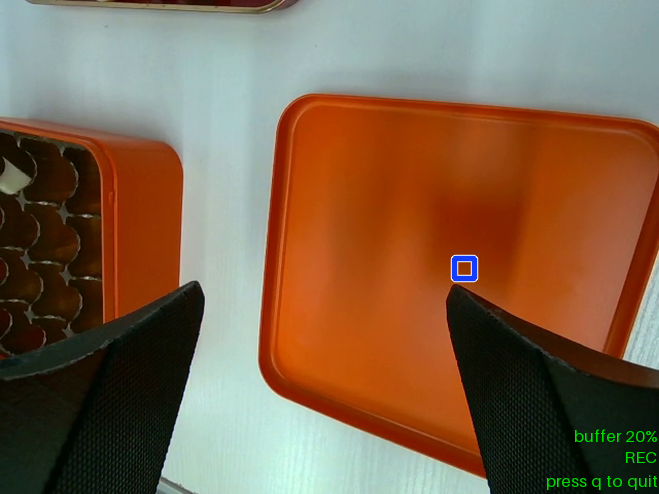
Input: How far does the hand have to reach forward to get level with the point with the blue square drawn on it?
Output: roughly 4.2 cm
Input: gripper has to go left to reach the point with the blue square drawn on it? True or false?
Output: false
